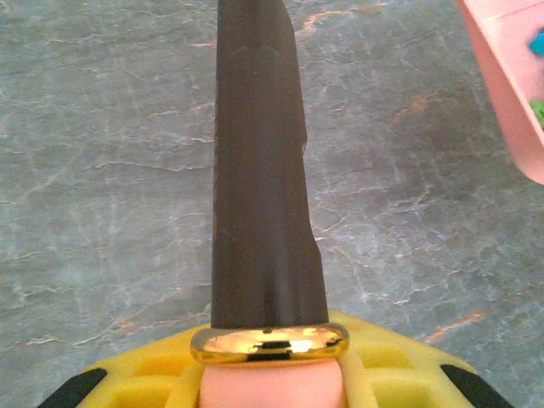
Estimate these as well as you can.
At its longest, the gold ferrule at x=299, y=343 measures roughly 0.028 m.
